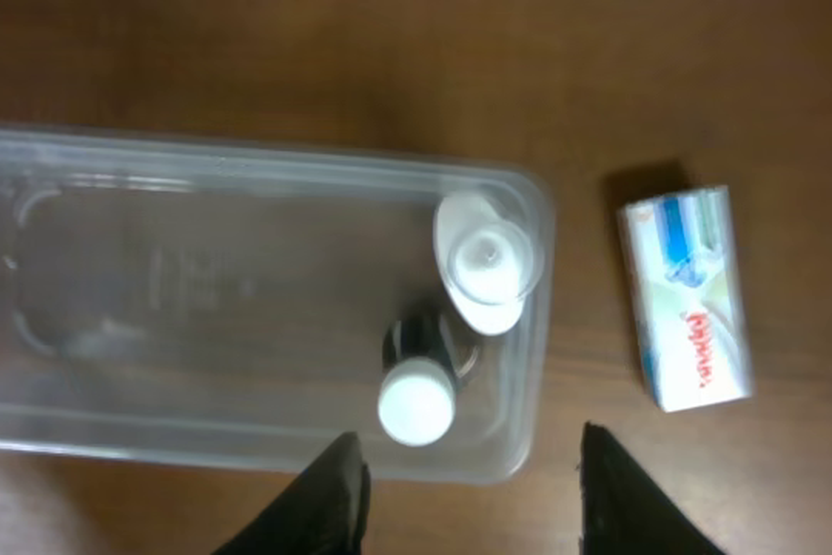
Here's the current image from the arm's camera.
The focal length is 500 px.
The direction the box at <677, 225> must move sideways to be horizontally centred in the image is left.
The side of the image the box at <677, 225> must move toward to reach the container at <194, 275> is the left.
